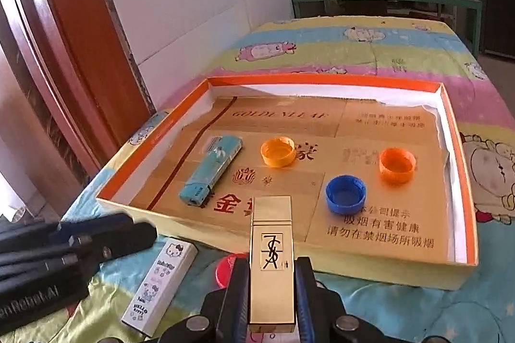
Width of the gold box please.
17 mm
How do the teal lighter and the gold box compare, which is closer to the camera?
1) the gold box 2) the teal lighter
1
